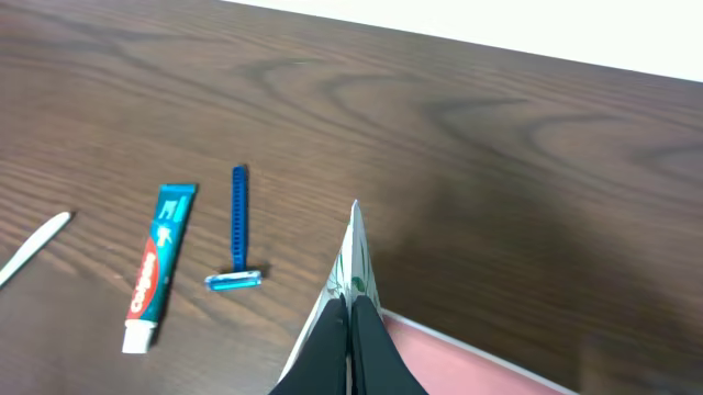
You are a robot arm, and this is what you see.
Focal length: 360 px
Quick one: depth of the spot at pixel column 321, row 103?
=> 37.1 cm
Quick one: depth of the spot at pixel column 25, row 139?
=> 37.4 cm
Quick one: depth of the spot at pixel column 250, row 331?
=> 28.6 cm
